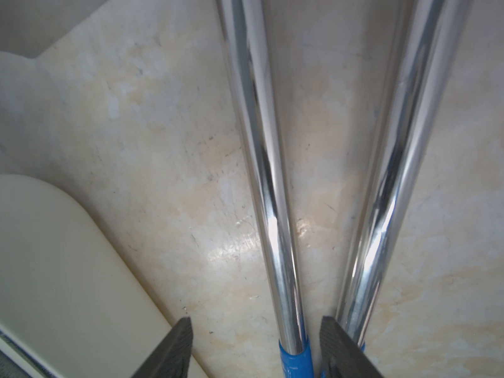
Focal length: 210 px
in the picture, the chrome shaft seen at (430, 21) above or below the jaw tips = above
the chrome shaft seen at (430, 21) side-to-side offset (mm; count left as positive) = -63
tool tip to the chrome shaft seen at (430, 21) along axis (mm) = 35
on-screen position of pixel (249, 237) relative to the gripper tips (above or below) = above
